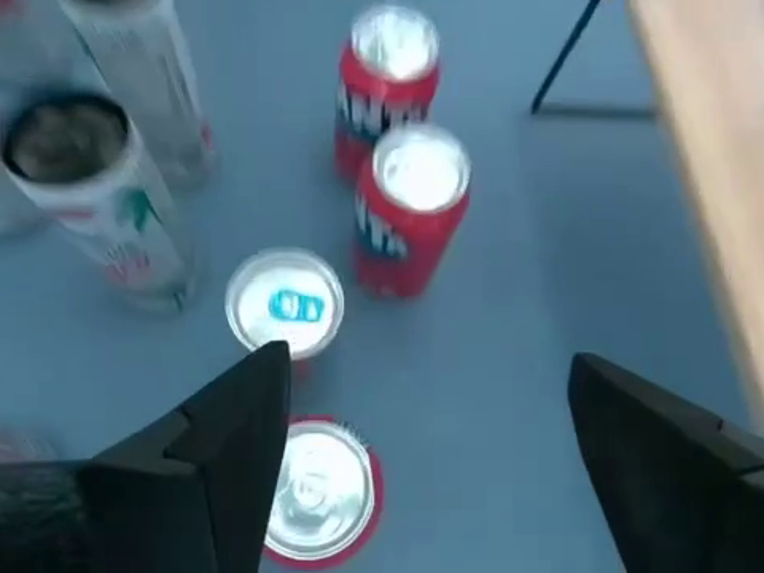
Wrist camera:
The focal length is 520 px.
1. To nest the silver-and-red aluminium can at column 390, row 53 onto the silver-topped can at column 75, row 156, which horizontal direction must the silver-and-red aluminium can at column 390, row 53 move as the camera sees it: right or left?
left
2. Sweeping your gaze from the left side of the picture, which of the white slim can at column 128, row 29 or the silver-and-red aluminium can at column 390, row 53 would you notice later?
the silver-and-red aluminium can
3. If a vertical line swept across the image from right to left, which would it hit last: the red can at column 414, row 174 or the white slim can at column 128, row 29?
the white slim can
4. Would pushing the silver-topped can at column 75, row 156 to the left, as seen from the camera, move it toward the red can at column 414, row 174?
no
